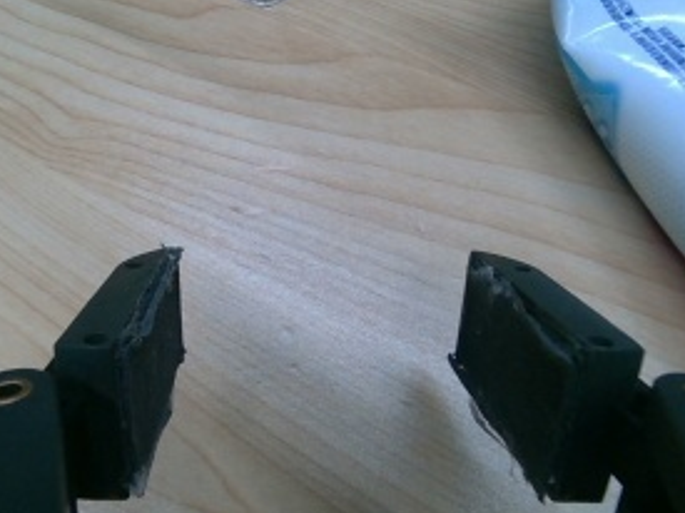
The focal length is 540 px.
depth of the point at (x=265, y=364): 0.12 m.
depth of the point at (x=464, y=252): 0.14 m.
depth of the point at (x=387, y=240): 0.14 m.
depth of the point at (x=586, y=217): 0.15 m.
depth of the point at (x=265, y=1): 0.19 m.
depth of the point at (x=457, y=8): 0.19 m.
